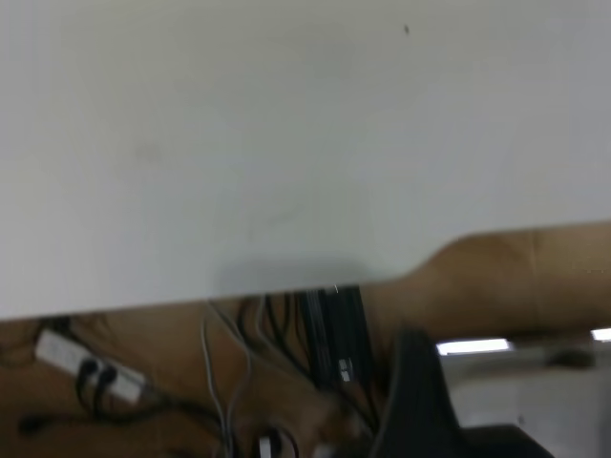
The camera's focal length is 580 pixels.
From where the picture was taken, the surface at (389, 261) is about thirty-eight centimetres away.
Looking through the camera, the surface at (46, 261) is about thirty-eight centimetres away.
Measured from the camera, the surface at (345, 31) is thirty-eight centimetres away.
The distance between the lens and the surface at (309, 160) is thirty-eight centimetres.
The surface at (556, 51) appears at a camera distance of thirty-eight centimetres.
